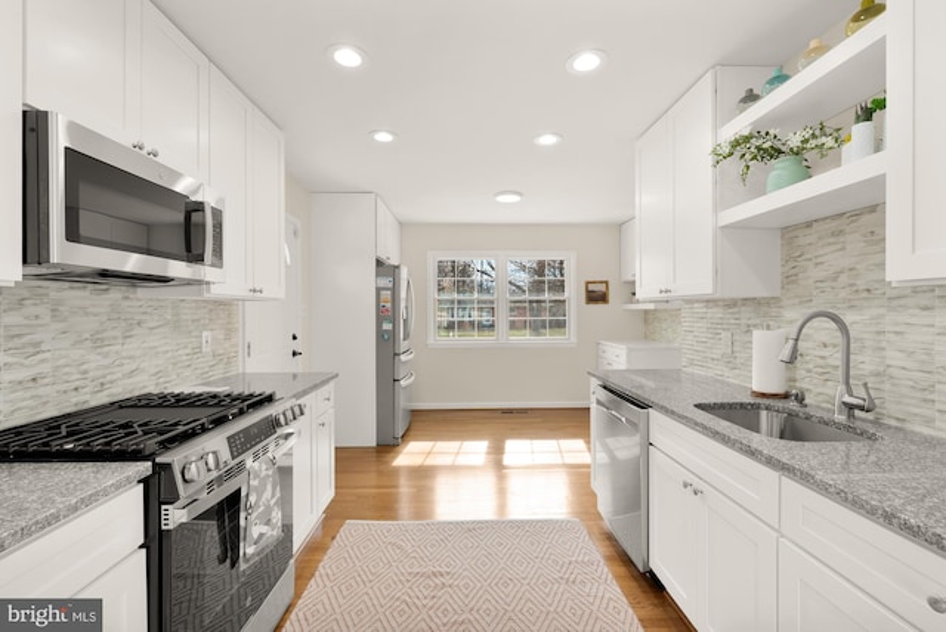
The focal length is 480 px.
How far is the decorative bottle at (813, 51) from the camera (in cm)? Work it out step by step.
Opposite edges: (798, 68), (828, 45)
Real size ≈ 14.0 cm
Size in the image = √((828 − 798)² + (68 − 45)²) = 38 px
Distance = focal length × real size ÷ size in the image = 480 × 14.0 ÷ 38 = 176.8 cm
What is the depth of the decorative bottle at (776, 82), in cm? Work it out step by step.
Opposite edges: (761, 95), (785, 71)
Real size ≈ 13.9 cm
Size in the image = √((785 − 761)² + (95 − 71)²) = 34 px
Distance = focal length × real size ÷ size in the image = 480 × 13.9 ÷ 34 = 196.2 cm
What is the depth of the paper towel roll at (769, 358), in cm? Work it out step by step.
Opposite edges: (770, 330), (770, 396)
Real size ≈ 29.1 cm
Size in the image = 396 − 330 = 66 px
Distance = focal length × real size ÷ size in the image = 480 × 29.1 ÷ 66 = 211.6 cm
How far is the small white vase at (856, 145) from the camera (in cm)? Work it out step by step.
Opposite edges: (873, 121), (841, 164)
Real size ≈ 16.5 cm
Size in the image = √((873 − 841)² + (164 − 121)²) = 54 px
Distance = focal length × real size ÷ size in the image = 480 × 16.5 ÷ 54 = 146.7 cm
